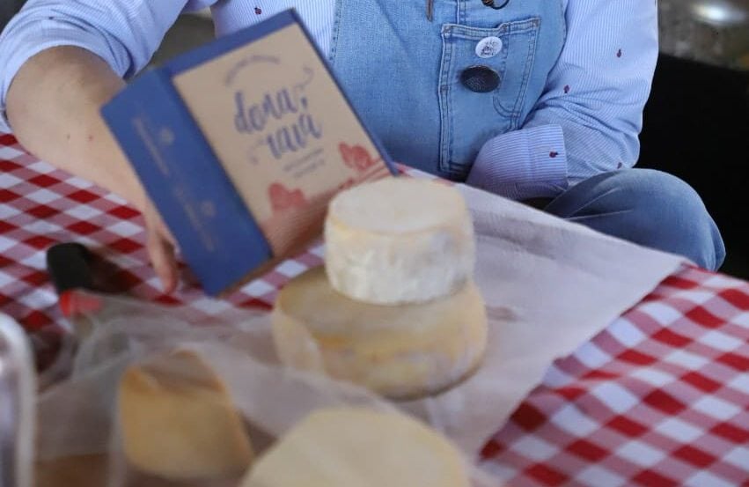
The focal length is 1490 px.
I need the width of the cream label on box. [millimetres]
145
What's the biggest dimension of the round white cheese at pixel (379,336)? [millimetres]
154
